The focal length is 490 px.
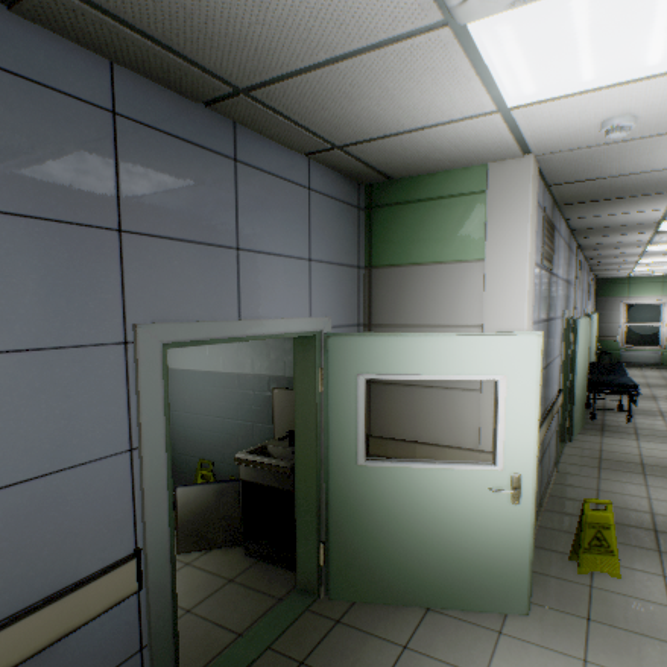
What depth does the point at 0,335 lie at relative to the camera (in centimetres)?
160

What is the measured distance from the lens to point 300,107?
2605 millimetres

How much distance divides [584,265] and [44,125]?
11873mm

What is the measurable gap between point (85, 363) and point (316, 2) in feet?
5.20

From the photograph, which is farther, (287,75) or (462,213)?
(462,213)

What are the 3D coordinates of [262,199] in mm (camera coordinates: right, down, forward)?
(-449, -802, 2981)

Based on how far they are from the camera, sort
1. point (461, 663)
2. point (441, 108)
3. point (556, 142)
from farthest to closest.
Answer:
point (556, 142) → point (461, 663) → point (441, 108)

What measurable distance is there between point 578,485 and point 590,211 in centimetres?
332

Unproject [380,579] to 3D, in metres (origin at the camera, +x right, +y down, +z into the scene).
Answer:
(0.34, 1.86, 3.60)

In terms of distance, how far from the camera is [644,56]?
232 cm

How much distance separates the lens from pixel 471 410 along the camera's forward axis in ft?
12.9

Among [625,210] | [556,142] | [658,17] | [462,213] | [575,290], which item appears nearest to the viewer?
[658,17]

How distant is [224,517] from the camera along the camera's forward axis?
13.8ft

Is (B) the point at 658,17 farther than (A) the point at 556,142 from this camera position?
No

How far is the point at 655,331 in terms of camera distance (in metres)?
19.0

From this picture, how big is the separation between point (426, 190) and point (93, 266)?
112 inches

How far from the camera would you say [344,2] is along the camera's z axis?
1.77 meters

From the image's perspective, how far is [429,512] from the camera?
3.56 meters

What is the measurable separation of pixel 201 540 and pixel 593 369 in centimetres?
978

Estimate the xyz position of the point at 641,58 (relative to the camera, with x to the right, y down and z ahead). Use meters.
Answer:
(1.30, -1.16, 2.34)

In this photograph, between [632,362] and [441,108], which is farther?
[632,362]

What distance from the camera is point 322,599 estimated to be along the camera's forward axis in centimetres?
368

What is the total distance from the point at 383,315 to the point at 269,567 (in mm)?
2417
